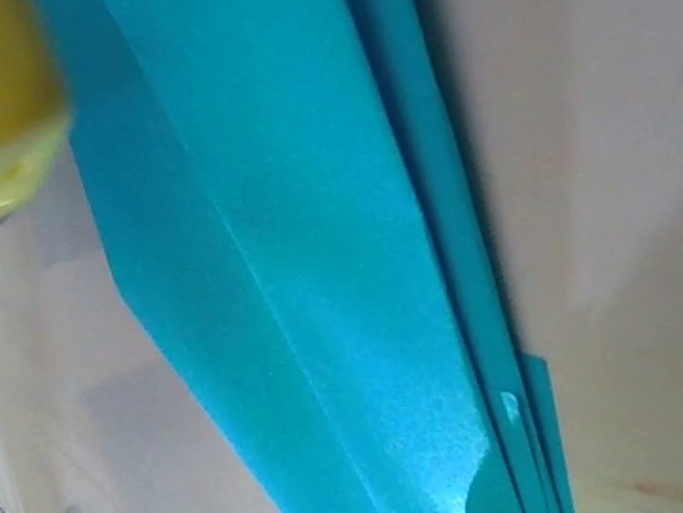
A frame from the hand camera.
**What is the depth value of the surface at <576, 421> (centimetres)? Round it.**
7 centimetres

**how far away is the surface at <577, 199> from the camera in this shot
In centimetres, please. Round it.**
6 centimetres

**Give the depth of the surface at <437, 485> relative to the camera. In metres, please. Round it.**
0.09 metres

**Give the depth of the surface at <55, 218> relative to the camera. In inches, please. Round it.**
7 inches

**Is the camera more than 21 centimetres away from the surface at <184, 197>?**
no

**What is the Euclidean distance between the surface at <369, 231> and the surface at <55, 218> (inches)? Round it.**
5 inches

